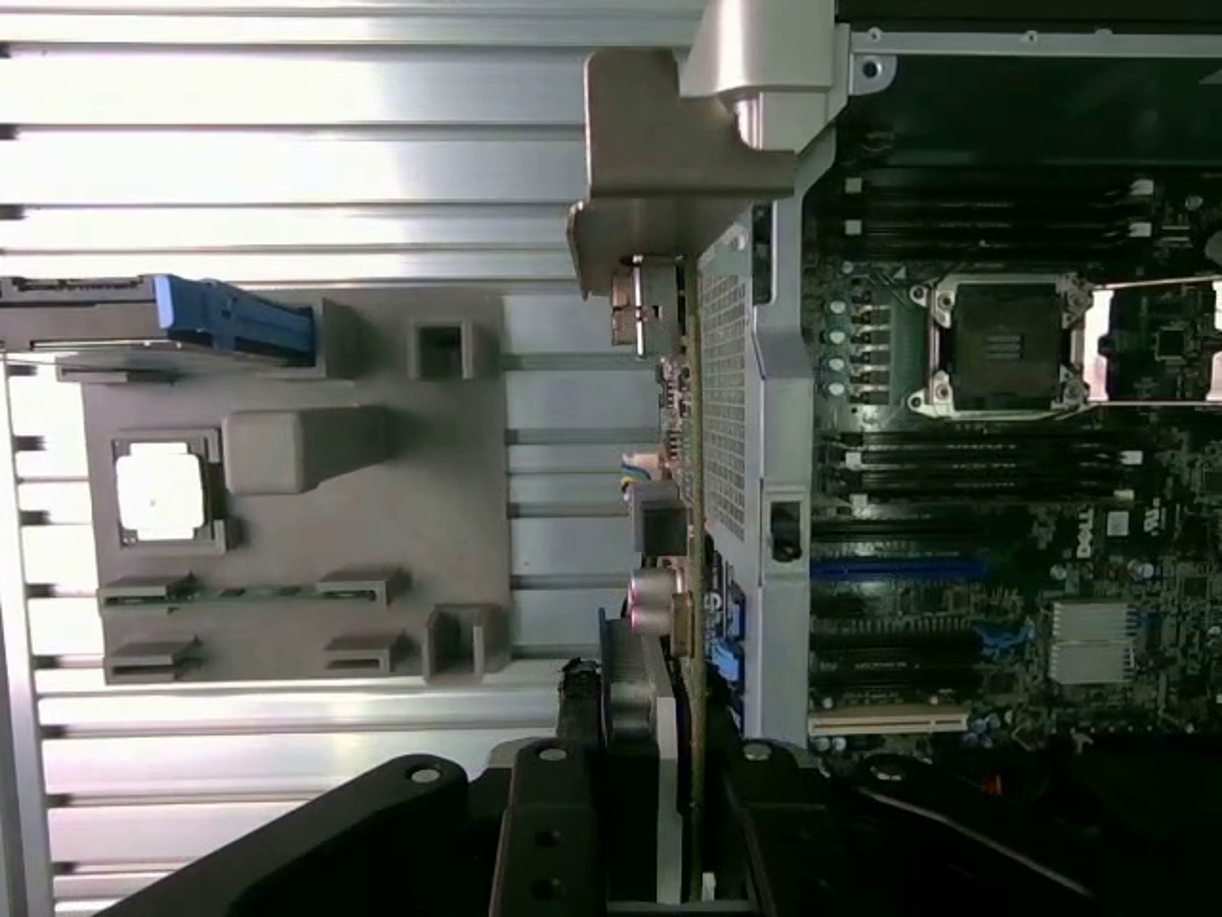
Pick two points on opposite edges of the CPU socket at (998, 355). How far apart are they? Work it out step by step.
Actual span ≈ 7.4 cm
Edge pixels: (998, 420), (1000, 276)
Span in the image = √((1000 - 998)² + (420 - 276)²) = 144 px
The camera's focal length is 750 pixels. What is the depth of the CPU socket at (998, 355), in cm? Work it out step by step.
Distance from the camera = focal length · actual span / span in the image = 750 · 7.4 / 144 = 38.5 cm
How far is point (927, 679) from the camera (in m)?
0.405
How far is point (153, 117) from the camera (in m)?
0.385
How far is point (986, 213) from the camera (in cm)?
38.1
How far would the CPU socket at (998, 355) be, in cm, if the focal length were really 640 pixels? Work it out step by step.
Distance from the camera = focal length · actual span / span in the image = 640 · 7.4 / 144 = 32.9 cm
